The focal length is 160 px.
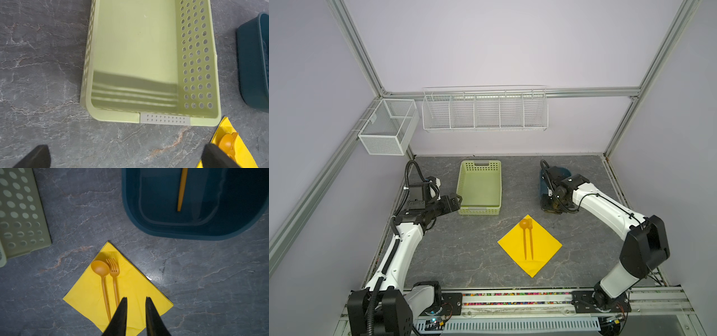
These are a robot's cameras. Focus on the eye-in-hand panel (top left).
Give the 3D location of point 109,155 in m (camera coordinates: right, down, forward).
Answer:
(-0.038, 0.100, 0.263)

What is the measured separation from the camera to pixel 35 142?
0.216 m

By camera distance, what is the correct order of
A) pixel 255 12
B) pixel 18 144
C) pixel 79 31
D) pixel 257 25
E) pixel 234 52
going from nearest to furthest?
1. pixel 18 144
2. pixel 79 31
3. pixel 257 25
4. pixel 234 52
5. pixel 255 12

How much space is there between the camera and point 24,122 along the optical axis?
21.2cm

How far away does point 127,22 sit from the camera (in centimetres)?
30.2

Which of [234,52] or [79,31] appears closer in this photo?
[79,31]

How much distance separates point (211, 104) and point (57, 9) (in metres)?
0.287

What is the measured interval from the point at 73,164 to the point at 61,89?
3.91 inches

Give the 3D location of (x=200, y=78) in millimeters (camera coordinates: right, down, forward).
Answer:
(116, -10, 301)

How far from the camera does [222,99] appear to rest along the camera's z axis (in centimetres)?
40.9

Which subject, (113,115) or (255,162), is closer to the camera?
(113,115)

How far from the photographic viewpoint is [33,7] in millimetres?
228

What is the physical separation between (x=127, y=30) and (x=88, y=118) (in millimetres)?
159

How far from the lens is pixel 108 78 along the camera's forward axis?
0.272 metres

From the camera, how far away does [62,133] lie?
23.3cm

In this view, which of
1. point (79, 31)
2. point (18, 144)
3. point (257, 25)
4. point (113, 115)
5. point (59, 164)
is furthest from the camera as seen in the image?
point (257, 25)

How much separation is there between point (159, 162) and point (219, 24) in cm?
36.9

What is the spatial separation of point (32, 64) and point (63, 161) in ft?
0.433

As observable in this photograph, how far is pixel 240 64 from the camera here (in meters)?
0.452

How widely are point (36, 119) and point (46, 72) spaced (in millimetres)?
61

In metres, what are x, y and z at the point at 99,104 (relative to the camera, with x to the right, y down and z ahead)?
(-0.056, 0.029, 0.261)

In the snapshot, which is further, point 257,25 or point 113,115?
point 257,25

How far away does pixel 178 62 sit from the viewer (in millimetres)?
347
